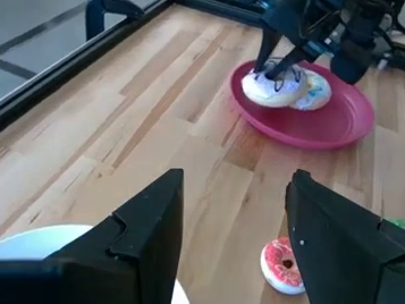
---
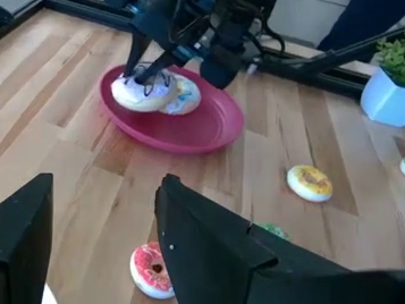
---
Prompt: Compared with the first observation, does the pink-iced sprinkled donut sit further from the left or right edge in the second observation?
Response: Right

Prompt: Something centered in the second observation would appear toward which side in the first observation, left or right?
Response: Right

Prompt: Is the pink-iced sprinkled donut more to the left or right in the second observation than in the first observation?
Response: Left

